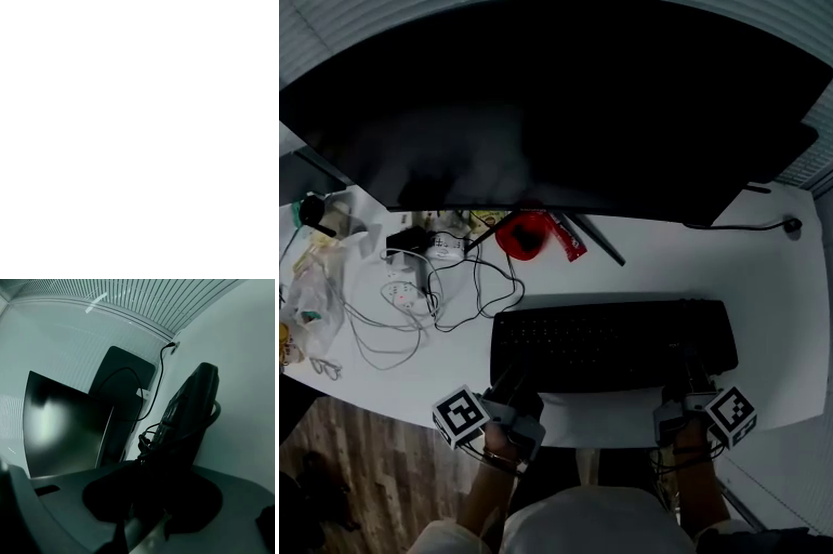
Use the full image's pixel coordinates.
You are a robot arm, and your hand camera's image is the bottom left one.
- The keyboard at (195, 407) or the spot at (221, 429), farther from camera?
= spot at (221, 429)
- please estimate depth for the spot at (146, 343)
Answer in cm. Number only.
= 44.3
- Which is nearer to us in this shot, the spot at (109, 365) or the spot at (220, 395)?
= spot at (220, 395)
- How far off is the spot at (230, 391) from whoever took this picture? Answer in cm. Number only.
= 8.8
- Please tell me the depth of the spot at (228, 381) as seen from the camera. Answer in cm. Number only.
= 9.4
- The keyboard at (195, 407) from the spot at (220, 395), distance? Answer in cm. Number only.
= 8.4
